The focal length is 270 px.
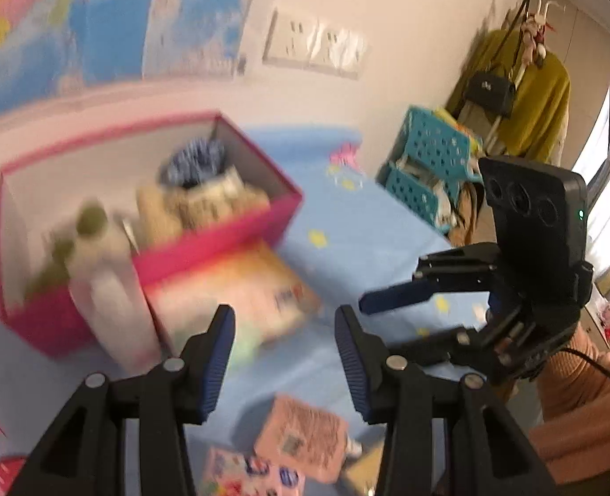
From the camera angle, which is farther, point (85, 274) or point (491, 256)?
point (491, 256)

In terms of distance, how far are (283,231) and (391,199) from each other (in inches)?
12.02

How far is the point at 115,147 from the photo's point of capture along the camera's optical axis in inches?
9.13

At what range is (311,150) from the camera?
20.04 inches

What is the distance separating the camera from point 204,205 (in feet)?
0.74

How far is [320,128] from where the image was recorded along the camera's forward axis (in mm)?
513

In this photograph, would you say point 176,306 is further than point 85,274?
Yes

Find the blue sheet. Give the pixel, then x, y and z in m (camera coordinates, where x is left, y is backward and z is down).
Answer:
(353,232), at (-0.071, -0.398, -0.022)

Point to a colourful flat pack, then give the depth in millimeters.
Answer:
(247, 294), 209 millimeters

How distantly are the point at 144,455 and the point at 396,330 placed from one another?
30.3 centimetres

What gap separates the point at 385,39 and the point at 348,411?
2.130 ft

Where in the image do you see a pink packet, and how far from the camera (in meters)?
(302, 438), 0.173 meters

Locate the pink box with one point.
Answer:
(151, 255)

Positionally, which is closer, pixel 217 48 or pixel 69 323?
pixel 69 323

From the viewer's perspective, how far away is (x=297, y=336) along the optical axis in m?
0.26

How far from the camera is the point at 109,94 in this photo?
0.699ft

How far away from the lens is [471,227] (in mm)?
1046

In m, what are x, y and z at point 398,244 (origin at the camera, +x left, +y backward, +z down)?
(-0.149, -0.415, -0.005)

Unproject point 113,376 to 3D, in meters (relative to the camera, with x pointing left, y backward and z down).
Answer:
(0.159, -0.168, 0.110)

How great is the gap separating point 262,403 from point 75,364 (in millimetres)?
172

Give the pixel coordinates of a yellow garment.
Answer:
(534,100)

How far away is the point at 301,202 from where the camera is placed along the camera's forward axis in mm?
264

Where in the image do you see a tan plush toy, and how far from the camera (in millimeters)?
(189,206), 219 millimeters
